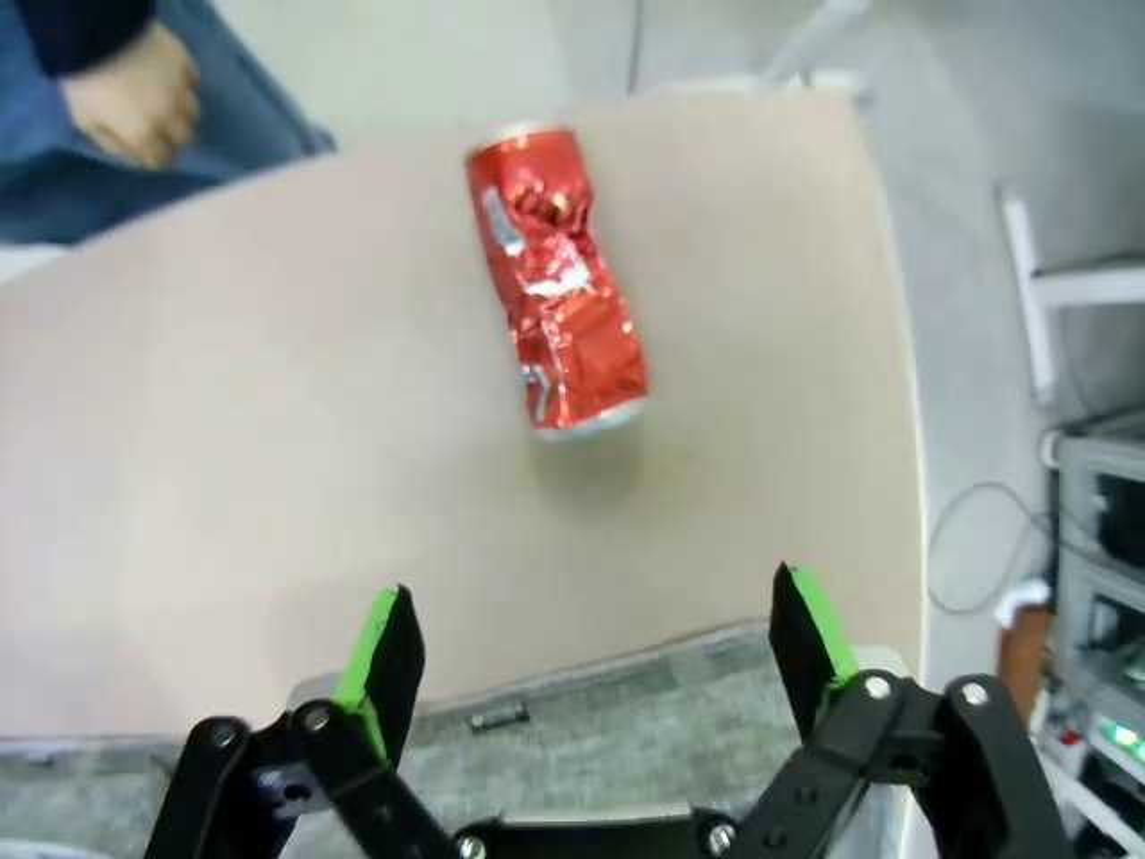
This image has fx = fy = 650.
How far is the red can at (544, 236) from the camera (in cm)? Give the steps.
Physical size ≈ 12.4 cm
Opposite edges: (516, 132), (597, 426)
Apparent size = √((597 − 516)² + (426 − 132)²) = 305 px
Depth = focal length × physical size ÷ apparent size = 650 × 12.4 ÷ 305 = 26.4 cm
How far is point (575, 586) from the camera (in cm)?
31.7
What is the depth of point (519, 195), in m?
0.247
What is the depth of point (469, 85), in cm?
107.7
